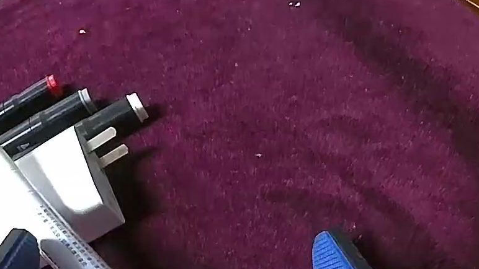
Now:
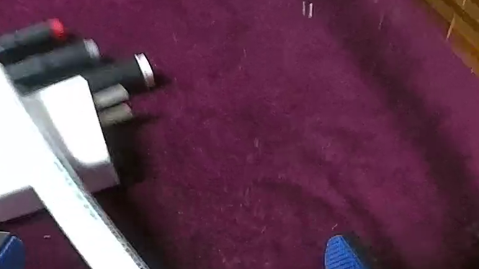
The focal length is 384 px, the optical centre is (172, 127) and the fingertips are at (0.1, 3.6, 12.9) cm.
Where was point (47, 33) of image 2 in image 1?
[44, 90]
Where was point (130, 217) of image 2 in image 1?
[136, 257]
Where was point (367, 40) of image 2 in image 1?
[356, 21]
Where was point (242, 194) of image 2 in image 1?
[250, 211]
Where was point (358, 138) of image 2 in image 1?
[365, 125]
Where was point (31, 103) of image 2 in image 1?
[27, 160]
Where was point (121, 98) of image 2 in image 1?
[112, 138]
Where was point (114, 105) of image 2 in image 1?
[108, 146]
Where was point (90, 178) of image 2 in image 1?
[90, 224]
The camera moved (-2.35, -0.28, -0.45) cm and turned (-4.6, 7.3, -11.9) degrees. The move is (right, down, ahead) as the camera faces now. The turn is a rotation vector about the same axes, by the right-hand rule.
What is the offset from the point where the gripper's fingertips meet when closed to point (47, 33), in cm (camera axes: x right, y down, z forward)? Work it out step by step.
Match in image 1: (44, 90)
Lens distortion: small
Without the rotation = (44, 90) rotated by (4.6, -7.3, 11.9) degrees = (0, 23)
Shift in x = 0 - 47 = -47 px
Pixels from centre = 0 - 172 = -172 px
Depth = (focal length * move right - pixels from centre * move ahead) / shift = (384 * (-2.35) - (-172) * (-0.45)) / (-47) = (-902.4 - 77.4) / (-47) = -979.8 / (-47) = 20.8 cm
Right of the camera ~ -7.2 cm
Down from the camera ~ -5.4 cm
Offset = (right, down, depth) - fingertips = (-7.2, -5.4, 20.8) - (0.1, 3.6, 12.9) = (-7.3, -9.0, 7.9) cm
Between the fingers? no
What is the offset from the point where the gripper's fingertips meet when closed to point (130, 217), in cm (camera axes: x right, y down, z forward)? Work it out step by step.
Match in image 1: (136, 257)
Lens distortion: small
Without the rotation = (136, 257) rotated by (4.6, -7.3, 11.9) degrees = (64, 211)
Shift in x = 64 - 130 = -66 px
Pixels from centre = 64 - 172 = -108 px
Depth = (focal length * move right - pixels from centre * move ahead) / shift = (384 * (-2.35) - (-108) * (-0.45)) / (-66) = (-902.4 - 48.6) / (-66) = -951 / (-66) = 14.4 cm
Right of the camera = (x - centre x) * depth / focal length = (130 - 172) * 14.4 / 384 = -1.6 cm
Down from the camera = (y - centre y) * depth / focal length = (217 - 127) * 14.4 / 384 = 3.4 cm
Offset = (right, down, depth) - fingertips = (-1.6, 3.4, 14.4) - (0.1, 3.6, 12.9) = (-1.7, -0.2, 1.5) cm
Between the fingers? maybe
